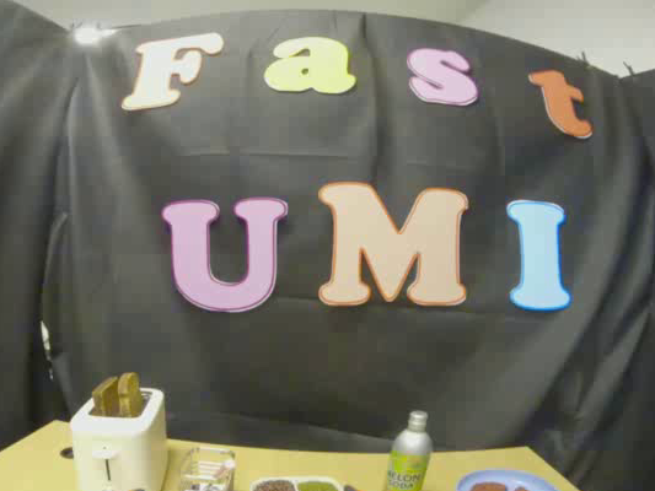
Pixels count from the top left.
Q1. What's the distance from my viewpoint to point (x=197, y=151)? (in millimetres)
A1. Point (x=197, y=151) sits about 961 mm away.

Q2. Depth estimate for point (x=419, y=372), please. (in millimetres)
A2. About 885 mm.

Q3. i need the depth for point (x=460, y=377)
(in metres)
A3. I'd estimate 0.886 m.

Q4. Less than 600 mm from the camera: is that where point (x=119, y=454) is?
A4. Yep

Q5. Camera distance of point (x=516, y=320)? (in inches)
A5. I'd say 36.1 in.

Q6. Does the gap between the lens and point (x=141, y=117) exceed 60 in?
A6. Nope

